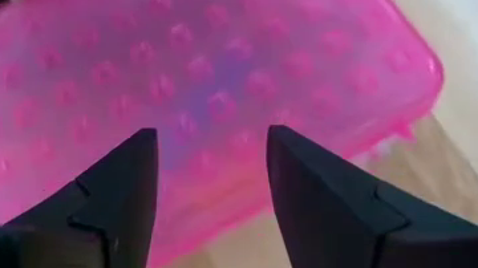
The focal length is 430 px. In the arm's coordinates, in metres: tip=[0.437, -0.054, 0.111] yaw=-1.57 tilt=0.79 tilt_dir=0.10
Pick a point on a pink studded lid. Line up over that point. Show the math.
Pink studded lid: at (230, 31)
Spot straight below the gripper: (218, 184)
Offset right in the image ~ 0.007 m
Offset up in the image ~ 0.060 m
Image right, in the arm's axes = (cos(yaw), sin(yaw)) = (cos(-1.57), sin(-1.57)) = (0.001, -1.000)
Image up, in the arm's axes = (-sin(yaw), cos(yaw)) = (1.000, 0.001)
Move = offset right * image right + offset up * image up = 0.007 * (0.001, -1.000) + 0.060 * (1.000, 0.001) = (0.060, -0.007) m
Target = tip + move = (0.437, -0.054) + (0.060, -0.007) = (0.497, -0.061) m
Length of the move = sqrt(0.060**2 + (-0.007)**2) = 0.060 m
Lined up before moving (within 0.02 m)? 0.060 >= 0.02, so no
